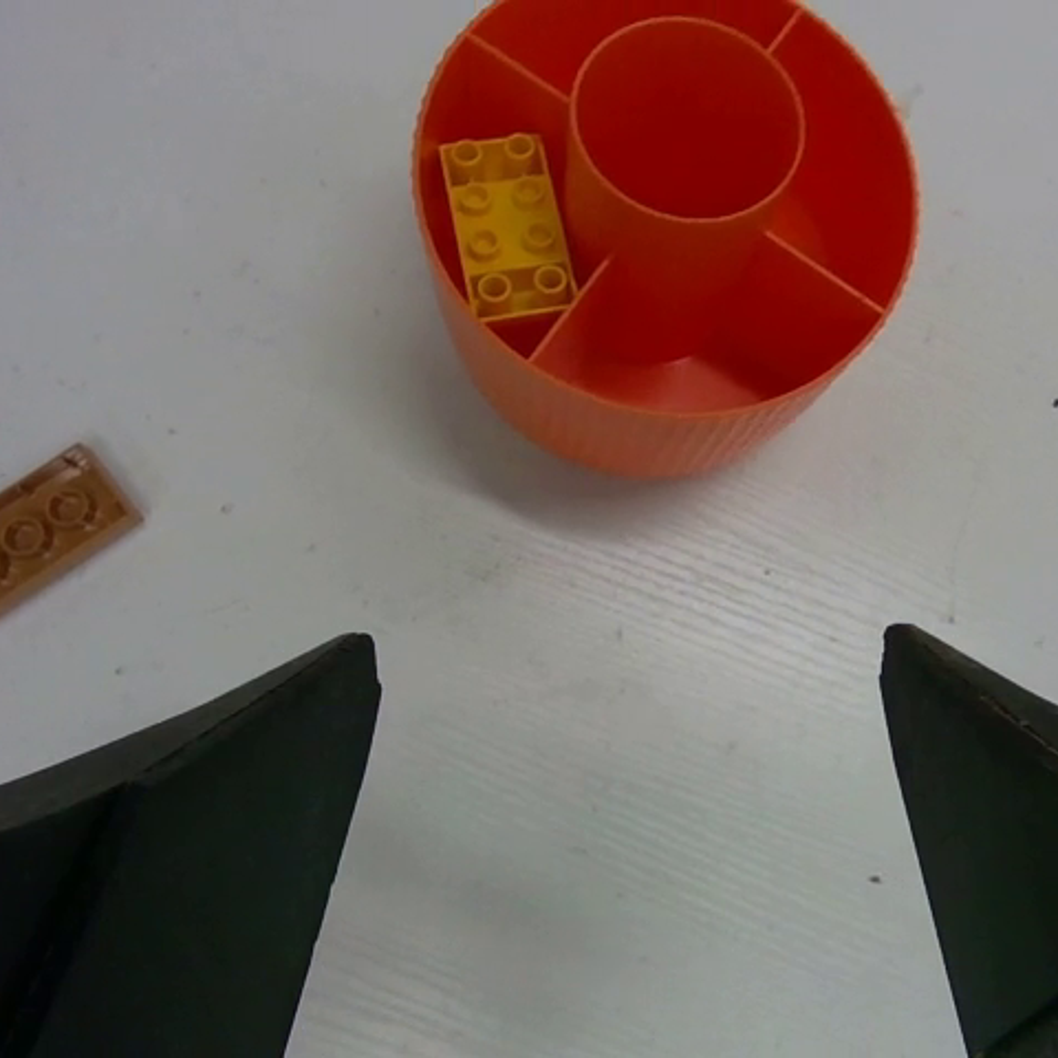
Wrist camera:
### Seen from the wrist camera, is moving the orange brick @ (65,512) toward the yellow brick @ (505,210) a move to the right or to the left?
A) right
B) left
A)

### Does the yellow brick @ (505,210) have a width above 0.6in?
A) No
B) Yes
B)

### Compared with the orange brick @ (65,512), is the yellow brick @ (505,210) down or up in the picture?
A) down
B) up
B)

